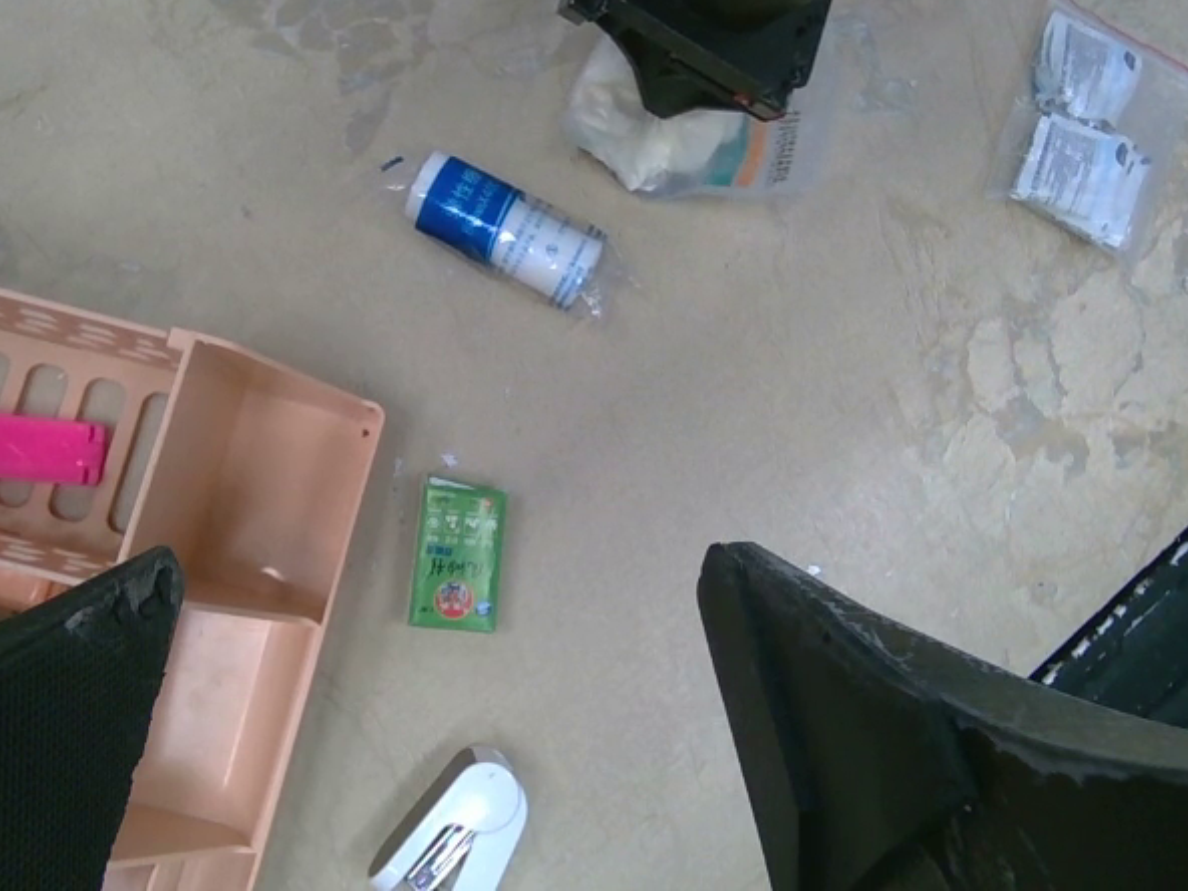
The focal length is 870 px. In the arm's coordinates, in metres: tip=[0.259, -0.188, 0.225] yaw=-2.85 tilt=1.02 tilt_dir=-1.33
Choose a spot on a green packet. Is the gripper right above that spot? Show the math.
Green packet: pixel (456, 558)
Going straight down, the gripper lands at: (438, 571)
Error right in the picture ~ 0.007 m
Error up in the picture ~ 0.005 m
Picture right, in the arm's axes = (cos(yaw), sin(yaw)) = (cos(-2.85), sin(-2.85)) = (-0.958, -0.287)
Picture up, in the arm's axes = (-sin(yaw), cos(yaw)) = (0.287, -0.958)
Move = error right * picture right + error up * picture up = 0.007 * (-0.958, -0.287) + 0.005 * (0.287, -0.958) = (-0.005, -0.007) m
Goal = tip + move = (0.259, -0.188) + (-0.005, -0.007) = (0.254, -0.195) m
Length of the move = sqrt((-0.005)**2 + (-0.007)**2) = 0.009 m
Lined up (within 0.02 m)? 0.009 < 0.02, so yes
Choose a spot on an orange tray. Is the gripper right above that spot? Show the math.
Orange tray: pixel (243, 444)
Going straight down, the gripper lands at: (438, 571)
Error right in the picture ~ -0.080 m
Error up in the picture ~ 0.051 m
Picture right, in the arm's axes = (cos(yaw), sin(yaw)) = (cos(-2.85), sin(-2.85)) = (-0.958, -0.287)
Picture up, in the arm's axes = (-sin(yaw), cos(yaw)) = (0.287, -0.958)
Move = error right * picture right + error up * picture up = -0.080 * (-0.958, -0.287) + 0.051 * (0.287, -0.958) = (0.091, -0.026) m
Goal = tip + move = (0.259, -0.188) + (0.091, -0.026) = (0.350, -0.214) m
Length of the move = sqrt(0.091**2 + (-0.026)**2) = 0.095 m
Lined up (within 0.02 m)? 0.095 >= 0.02, so no
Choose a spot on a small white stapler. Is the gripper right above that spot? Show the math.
Small white stapler: pixel (456, 835)
Going straight down, the gripper lands at: (438, 571)
Error right in the picture ~ 0.007 m
Error up in the picture ~ -0.097 m
Picture right, in the arm's axes = (cos(yaw), sin(yaw)) = (cos(-2.85), sin(-2.85)) = (-0.958, -0.287)
Picture up, in the arm's axes = (-sin(yaw), cos(yaw)) = (0.287, -0.958)
Move = error right * picture right + error up * picture up = 0.007 * (-0.958, -0.287) + (-0.097) * (0.287, -0.958) = (-0.035, 0.091) m
Goal = tip + move = (0.259, -0.188) + (-0.035, 0.091) = (0.224, -0.097) m
Length of the move = sqrt((-0.035)**2 + 0.091**2) = 0.097 m
Lined up (within 0.02 m)? 0.097 >= 0.02, so no
